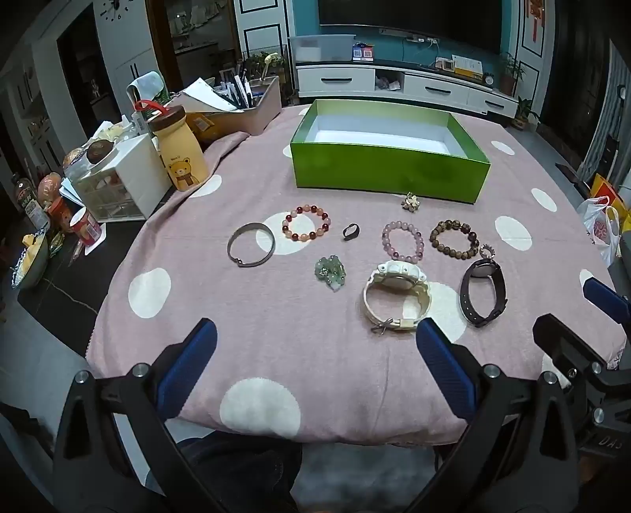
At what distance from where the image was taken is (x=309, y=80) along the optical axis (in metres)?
1.536

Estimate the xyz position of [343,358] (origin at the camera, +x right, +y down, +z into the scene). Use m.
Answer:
(0.024, 0.093, 0.194)

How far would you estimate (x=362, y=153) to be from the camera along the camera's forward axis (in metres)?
0.282

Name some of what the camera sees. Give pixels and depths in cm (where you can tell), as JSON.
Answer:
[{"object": "white watch", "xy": [396, 294], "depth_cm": 22.9}, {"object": "grey metal bangle", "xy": [250, 245]}, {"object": "bench", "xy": [315, 379], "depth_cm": 18.4}, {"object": "lilac bead bracelet", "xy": [402, 242]}, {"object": "red-and-pink bead bracelet", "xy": [306, 222]}, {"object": "green box", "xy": [388, 174], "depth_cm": 30.0}]

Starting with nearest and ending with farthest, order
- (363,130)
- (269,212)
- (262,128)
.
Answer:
(269,212), (363,130), (262,128)

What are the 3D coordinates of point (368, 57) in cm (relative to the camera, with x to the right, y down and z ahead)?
(41.8, -150.2, 142.1)

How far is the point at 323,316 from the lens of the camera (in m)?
0.221

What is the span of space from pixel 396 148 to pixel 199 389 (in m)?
0.337

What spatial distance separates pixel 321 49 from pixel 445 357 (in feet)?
6.553

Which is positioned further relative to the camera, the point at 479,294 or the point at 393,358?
the point at 479,294

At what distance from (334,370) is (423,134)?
0.460 meters

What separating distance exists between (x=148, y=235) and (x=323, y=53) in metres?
1.848

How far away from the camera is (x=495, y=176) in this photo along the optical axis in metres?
0.351

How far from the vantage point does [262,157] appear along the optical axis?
0.412m

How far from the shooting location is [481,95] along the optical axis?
1.388 meters

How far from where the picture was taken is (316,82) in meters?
1.545

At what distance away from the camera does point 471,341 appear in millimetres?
188

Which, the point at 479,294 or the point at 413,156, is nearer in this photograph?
the point at 479,294
